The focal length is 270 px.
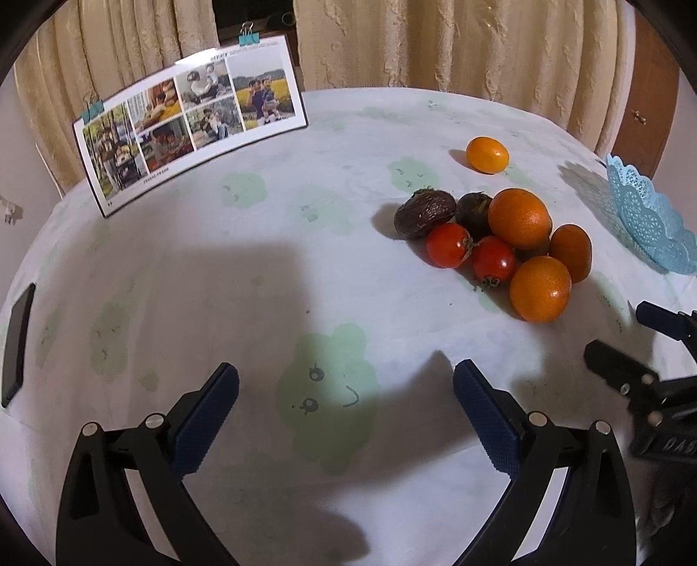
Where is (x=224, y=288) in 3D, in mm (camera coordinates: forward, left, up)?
(150, 73, -1)

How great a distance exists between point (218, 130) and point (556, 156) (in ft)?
1.575

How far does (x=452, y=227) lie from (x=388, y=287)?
0.051m

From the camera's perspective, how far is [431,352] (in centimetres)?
12.2

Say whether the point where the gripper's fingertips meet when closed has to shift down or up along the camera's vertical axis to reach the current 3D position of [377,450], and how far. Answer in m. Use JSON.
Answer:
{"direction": "down", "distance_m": 0.034}

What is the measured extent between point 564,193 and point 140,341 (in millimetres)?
408

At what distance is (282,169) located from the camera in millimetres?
234

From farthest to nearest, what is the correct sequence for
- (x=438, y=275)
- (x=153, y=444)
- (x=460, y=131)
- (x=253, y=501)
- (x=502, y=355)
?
1. (x=460, y=131)
2. (x=438, y=275)
3. (x=502, y=355)
4. (x=253, y=501)
5. (x=153, y=444)

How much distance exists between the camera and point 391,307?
13.9cm

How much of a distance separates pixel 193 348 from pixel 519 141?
0.455m

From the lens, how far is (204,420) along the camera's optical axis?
7.5 cm

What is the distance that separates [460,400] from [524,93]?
3.132ft

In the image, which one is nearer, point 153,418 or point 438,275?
point 153,418

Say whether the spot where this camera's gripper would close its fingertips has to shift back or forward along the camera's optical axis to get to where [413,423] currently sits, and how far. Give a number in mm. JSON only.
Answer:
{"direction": "back", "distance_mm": 28}

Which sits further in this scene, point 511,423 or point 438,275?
point 438,275

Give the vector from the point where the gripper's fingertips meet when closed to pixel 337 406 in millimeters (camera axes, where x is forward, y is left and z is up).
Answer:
(-22, 3, -17)

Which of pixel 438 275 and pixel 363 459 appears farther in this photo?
pixel 438 275

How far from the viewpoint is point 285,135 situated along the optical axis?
29.2 cm

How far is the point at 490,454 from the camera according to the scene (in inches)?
2.66

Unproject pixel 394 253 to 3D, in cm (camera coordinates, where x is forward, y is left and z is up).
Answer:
(16.1, -3.0, 2.0)

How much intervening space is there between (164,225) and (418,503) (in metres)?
0.268

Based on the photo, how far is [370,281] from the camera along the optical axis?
14.9 cm

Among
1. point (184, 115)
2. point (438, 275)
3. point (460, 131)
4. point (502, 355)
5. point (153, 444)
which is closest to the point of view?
point (153, 444)

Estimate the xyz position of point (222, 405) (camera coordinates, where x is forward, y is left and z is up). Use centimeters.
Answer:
(9.0, 4.9, -4.7)

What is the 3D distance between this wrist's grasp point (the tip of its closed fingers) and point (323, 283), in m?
0.043

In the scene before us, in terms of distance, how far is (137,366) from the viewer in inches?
4.68

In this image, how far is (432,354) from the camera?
12.2cm
